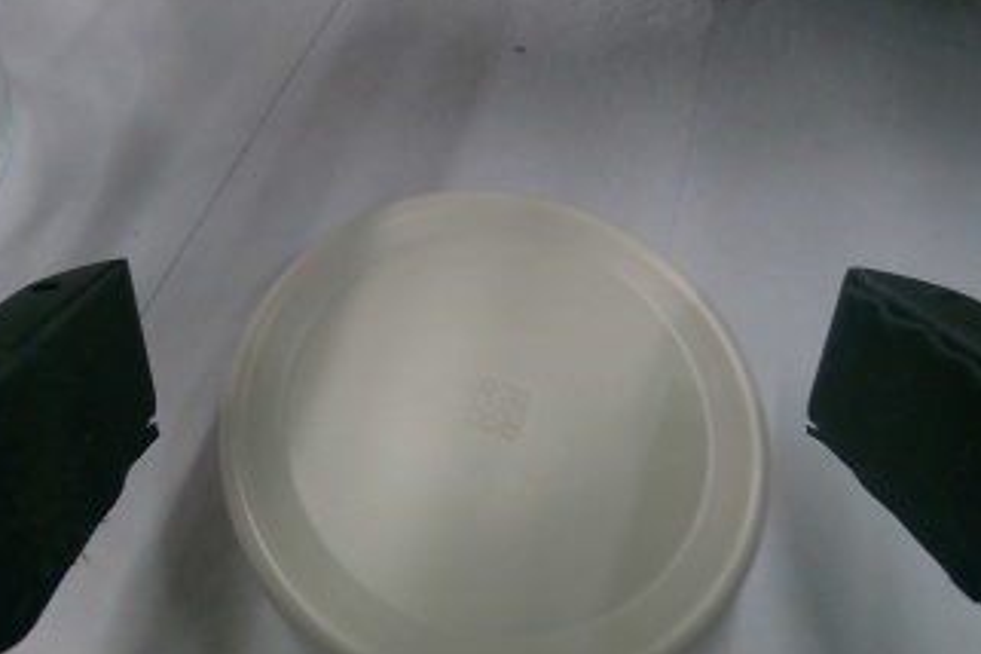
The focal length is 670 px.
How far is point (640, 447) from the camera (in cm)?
10.0
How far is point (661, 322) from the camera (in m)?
0.110
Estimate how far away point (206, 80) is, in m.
0.152
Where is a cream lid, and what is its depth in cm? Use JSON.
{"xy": [496, 447], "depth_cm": 9.9}
